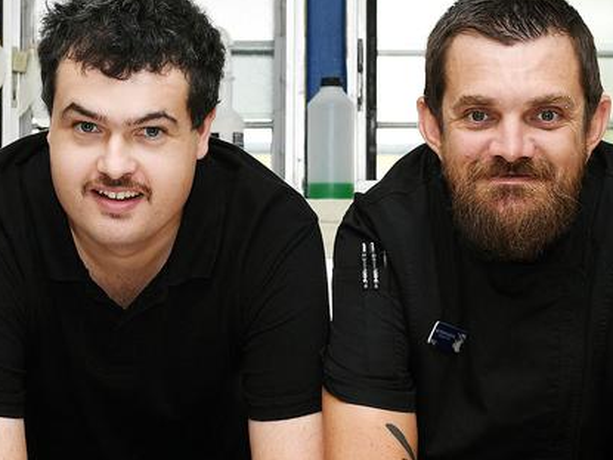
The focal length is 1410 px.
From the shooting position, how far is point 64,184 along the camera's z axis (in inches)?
69.0

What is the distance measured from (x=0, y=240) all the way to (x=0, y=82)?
6.01 feet

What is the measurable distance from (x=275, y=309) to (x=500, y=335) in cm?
29

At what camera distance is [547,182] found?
1.74 metres

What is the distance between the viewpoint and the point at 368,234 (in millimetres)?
1850

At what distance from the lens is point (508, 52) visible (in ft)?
5.71

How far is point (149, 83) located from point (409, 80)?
8.67ft

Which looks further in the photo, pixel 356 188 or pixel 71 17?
pixel 356 188

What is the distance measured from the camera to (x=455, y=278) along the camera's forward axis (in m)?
1.83

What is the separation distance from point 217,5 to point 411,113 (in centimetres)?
67

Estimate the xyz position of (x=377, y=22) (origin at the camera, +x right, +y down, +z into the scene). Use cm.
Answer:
(21, -62, 427)

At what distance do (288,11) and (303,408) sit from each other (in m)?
2.60

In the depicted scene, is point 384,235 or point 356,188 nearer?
point 384,235

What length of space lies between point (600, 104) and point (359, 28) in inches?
97.3

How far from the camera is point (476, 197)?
176 centimetres

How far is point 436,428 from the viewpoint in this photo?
180 centimetres

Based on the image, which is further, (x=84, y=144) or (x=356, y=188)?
(x=356, y=188)

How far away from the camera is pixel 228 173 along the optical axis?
6.32ft

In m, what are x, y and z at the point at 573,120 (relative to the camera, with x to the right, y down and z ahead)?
(0.34, -0.14, 1.77)

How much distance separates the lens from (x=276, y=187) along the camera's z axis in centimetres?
192

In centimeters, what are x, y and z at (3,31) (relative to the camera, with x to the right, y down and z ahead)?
(-90, -59, 429)
